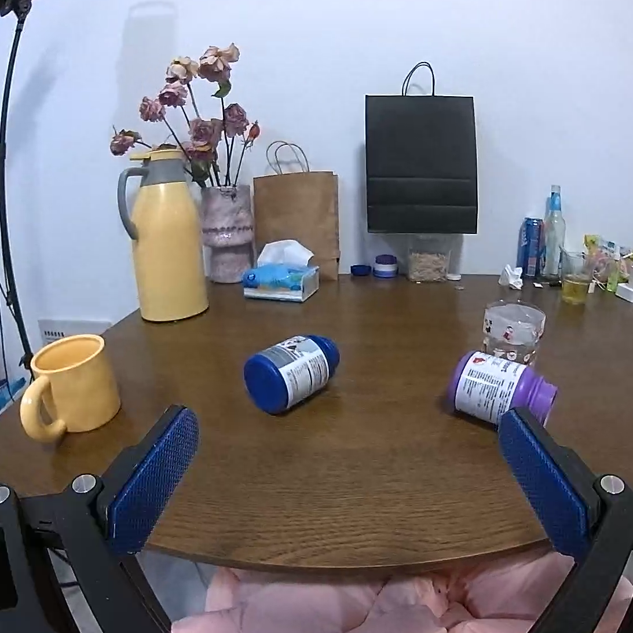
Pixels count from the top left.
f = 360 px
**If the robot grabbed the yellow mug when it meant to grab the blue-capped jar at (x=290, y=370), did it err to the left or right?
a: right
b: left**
b

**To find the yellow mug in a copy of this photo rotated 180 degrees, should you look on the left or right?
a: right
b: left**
a

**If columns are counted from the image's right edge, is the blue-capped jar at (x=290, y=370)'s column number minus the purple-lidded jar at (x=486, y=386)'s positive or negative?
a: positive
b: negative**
a

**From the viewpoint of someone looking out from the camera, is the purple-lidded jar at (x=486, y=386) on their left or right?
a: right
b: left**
a

